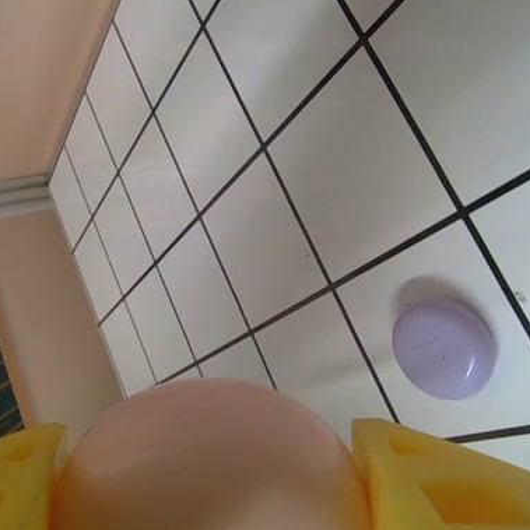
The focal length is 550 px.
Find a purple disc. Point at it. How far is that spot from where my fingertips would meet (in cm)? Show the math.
Where the fingertips would meet: pixel (210, 453), depth ≈ 9.3 cm
Purple disc: pixel (445, 348), depth ≈ 25.5 cm
Ahead = object depth - fingertip depth = 25.5 - 9.3 = 16.2 cm
Right of the fingertips ≈ 11.2 cm
Down from the fingertips ≈ 1.2 cm
Total distance = sqrt(ahead^2 + right^2 + down^2) = sqrt(16.2^2 + 11.2^2 + 1.2^2) = 19.7 cm
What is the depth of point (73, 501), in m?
0.078
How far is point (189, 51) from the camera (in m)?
0.406
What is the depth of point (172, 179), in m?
0.464
